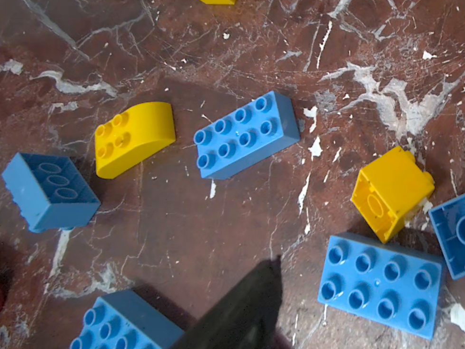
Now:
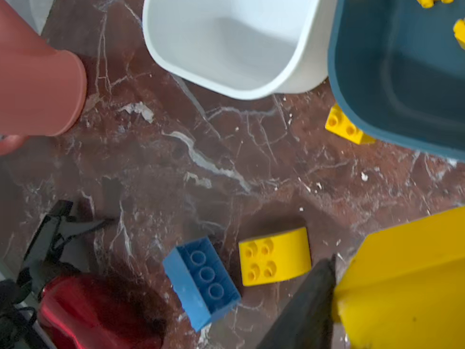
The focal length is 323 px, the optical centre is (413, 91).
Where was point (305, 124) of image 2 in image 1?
[171, 14]
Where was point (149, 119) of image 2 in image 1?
[18, 71]
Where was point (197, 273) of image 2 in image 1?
[44, 177]
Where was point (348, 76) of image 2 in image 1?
out of view
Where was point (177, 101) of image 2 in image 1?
[49, 45]
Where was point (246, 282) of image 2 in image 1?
[100, 166]
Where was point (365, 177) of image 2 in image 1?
[227, 36]
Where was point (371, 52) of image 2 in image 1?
out of view
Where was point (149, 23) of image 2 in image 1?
out of view
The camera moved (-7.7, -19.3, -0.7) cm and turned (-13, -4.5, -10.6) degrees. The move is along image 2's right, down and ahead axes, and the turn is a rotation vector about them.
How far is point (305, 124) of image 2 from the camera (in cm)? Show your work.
Match in image 1: (171, 14)
Lens distortion: small
With the camera's turn undone = (171, 14) rotated by (13, 4.5, 10.6) degrees = (213, -107)
Parallax in y = -107 - 124 = -231 px
Pixels from centre = -107 - 91 = -198 px
Depth = (focal length * move down - pixels from centre * move ahead) / parallax = (323 * (-19.3) - (-198) * (-0.7)) / (-231) = (-6233.9 - 138.6) / (-231) = -6372.5 / (-231) = 27.6 cm
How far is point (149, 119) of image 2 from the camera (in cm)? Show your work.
Match in image 1: (18, 71)
Lens distortion: small
With the camera's turn undone = (18, 71) rotated by (13, 4.5, 10.6) degrees = (70, -69)
Parallax in y = -69 - 119 = -188 px
Pixels from centre = -69 - 91 = -160 px
Depth = (focal length * move down - pixels from centre * move ahead) / parallax = (323 * (-19.3) - (-160) * (-0.7)) / (-188) = (-6233.9 - 112) / (-188) = -6345.9 / (-188) = 33.8 cm
